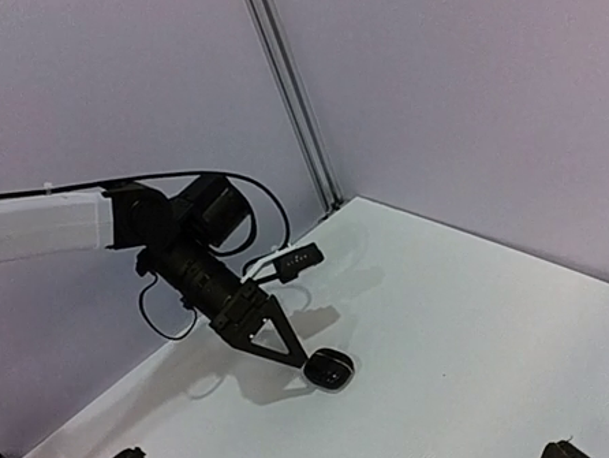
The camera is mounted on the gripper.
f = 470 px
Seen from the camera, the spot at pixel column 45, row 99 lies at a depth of 20.9 inches.
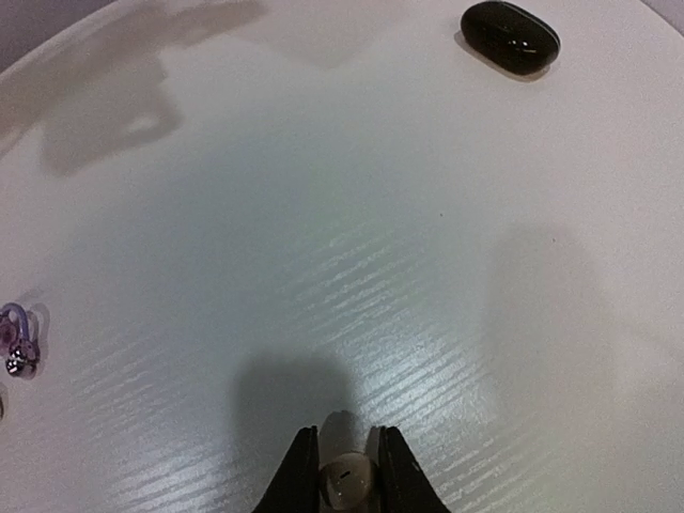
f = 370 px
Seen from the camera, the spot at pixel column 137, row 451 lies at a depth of 3.8 inches.
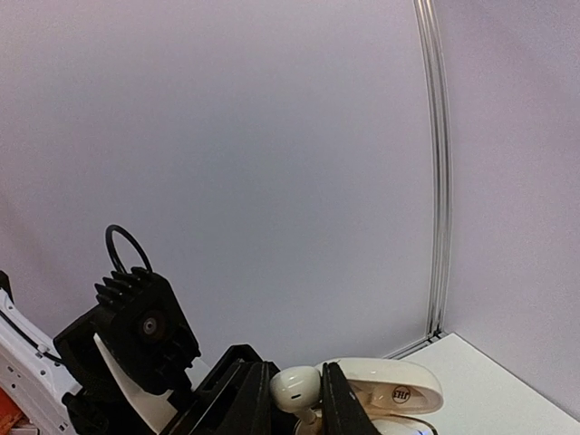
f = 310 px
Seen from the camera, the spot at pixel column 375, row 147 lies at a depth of 22.8 inches.
